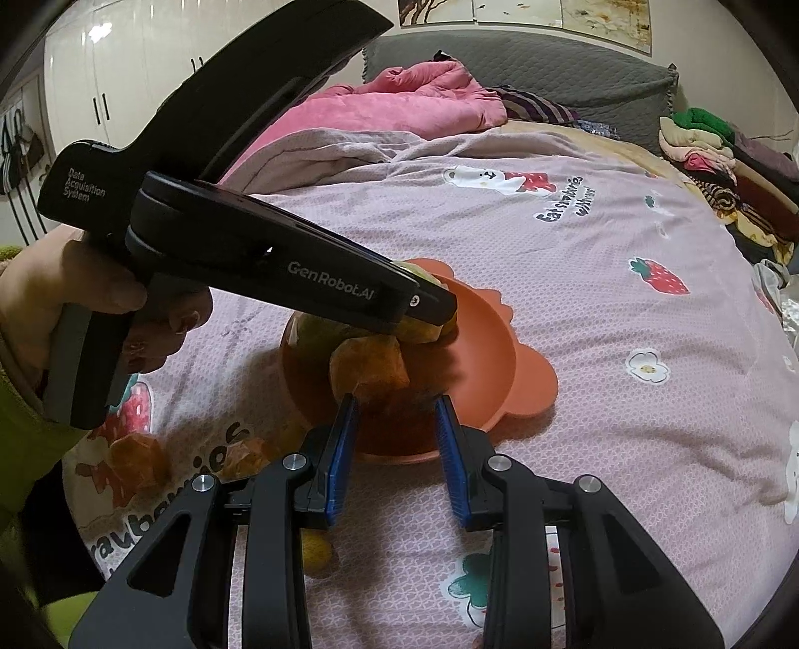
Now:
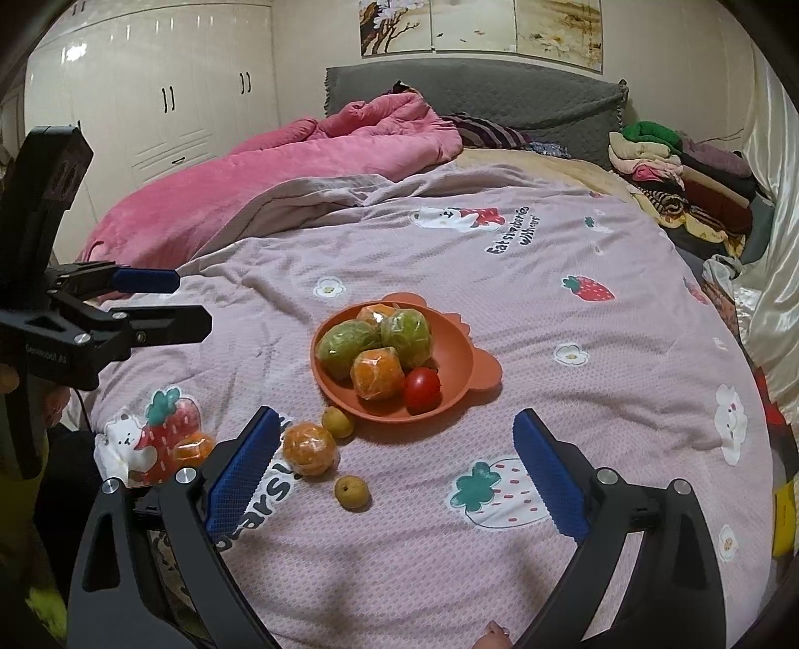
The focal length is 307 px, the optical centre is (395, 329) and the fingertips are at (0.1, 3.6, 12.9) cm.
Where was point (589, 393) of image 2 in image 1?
[671, 429]
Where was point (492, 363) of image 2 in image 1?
[543, 371]
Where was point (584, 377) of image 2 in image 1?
[664, 402]
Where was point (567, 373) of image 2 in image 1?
[643, 394]
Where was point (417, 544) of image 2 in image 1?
[387, 640]
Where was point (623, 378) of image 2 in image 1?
[708, 406]
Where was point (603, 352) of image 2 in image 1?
[684, 365]
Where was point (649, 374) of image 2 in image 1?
[734, 403]
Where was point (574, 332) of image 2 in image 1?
[652, 333]
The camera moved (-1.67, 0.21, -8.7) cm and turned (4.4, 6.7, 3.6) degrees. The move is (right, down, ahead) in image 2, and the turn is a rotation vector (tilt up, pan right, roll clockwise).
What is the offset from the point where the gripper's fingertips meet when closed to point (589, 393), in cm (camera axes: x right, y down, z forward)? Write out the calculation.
In image 1: (671, 429)
Lens distortion: too large to triangulate
Estimated depth ≈ 21.0 cm
Right of the camera ≈ 15.8 cm
Down from the camera ≈ 5.3 cm
Offset = (right, down, depth) − fingertips = (15.8, 5.3, 21.0) − (0.1, 3.6, 12.9) = (15.7, 1.7, 8.1) cm
Would closing now pinch that exact spot? no
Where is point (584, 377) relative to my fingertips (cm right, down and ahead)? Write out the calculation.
In image 1: (664, 402)
Lens distortion: too large to triangulate
Estimated depth ≈ 22.6 cm
Right of the camera ≈ 16.2 cm
Down from the camera ≈ 4.1 cm
Offset = (right, down, depth) − fingertips = (16.2, 4.1, 22.6) − (0.1, 3.6, 12.9) = (16.1, 0.5, 9.7) cm
Would closing now pinch that exact spot? no
